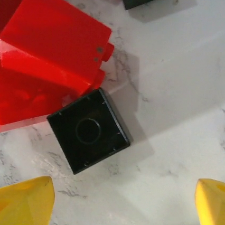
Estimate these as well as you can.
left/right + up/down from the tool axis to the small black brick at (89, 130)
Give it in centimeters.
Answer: left: 1.7 centimeters, up: 1.9 centimeters
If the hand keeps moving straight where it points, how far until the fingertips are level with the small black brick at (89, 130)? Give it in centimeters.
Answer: 1.8 centimeters
